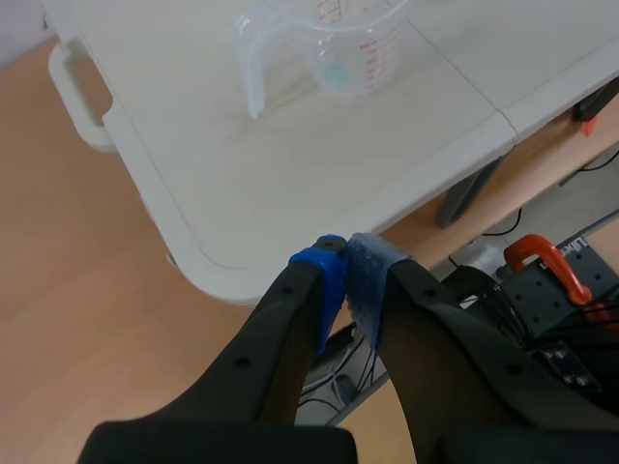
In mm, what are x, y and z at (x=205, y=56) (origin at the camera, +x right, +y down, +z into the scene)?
(-98, -167, 344)

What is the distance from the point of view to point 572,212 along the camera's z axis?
1.177 m

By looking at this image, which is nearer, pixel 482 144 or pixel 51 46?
pixel 482 144

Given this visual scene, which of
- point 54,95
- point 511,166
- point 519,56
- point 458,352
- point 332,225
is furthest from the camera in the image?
point 54,95

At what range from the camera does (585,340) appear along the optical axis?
35.3 centimetres

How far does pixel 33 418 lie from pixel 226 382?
602 mm

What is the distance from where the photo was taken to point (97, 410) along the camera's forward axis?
0.494m

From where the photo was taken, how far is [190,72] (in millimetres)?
340

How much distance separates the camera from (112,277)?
1.775 feet

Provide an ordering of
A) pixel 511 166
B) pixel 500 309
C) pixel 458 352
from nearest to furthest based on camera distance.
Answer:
pixel 458 352
pixel 500 309
pixel 511 166

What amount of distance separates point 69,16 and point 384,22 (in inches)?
12.82

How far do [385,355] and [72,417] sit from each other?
1.808ft

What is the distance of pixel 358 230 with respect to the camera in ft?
0.922

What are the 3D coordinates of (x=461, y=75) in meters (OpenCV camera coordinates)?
(0.121, -0.134, 0.308)

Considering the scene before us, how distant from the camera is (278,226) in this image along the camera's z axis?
288 millimetres

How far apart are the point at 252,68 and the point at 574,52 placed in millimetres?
256

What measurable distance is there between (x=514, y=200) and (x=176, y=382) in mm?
500

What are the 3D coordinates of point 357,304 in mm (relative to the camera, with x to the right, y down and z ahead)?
(14, 21, 124)

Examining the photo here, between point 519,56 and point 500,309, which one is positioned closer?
point 519,56

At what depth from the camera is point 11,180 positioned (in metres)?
0.609

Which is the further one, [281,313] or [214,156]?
[214,156]

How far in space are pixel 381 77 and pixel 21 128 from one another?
0.644 meters

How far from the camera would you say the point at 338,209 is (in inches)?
11.31
